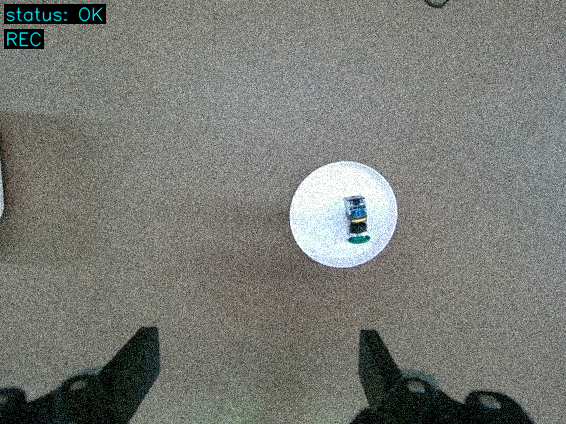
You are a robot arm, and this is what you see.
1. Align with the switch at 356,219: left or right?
right
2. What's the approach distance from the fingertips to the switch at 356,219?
40.7 centimeters
